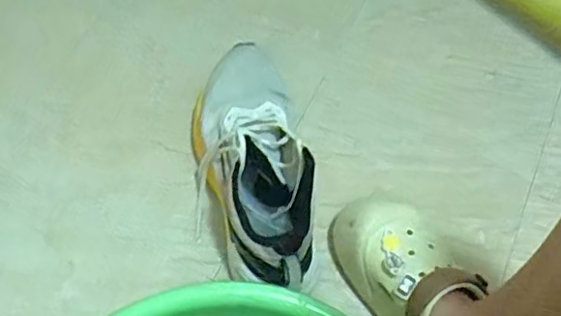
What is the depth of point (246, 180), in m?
0.59
